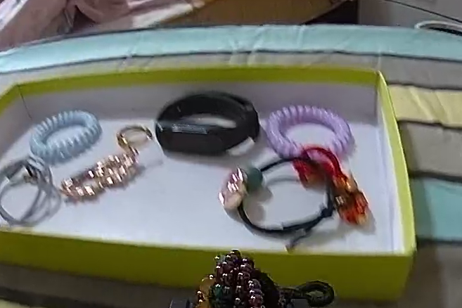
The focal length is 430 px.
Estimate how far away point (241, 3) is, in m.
0.954
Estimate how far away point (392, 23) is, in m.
1.142
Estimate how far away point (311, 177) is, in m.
0.231
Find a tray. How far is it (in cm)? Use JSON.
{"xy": [158, 230], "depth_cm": 22.1}
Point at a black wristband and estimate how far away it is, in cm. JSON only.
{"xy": [177, 135], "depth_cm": 25.8}
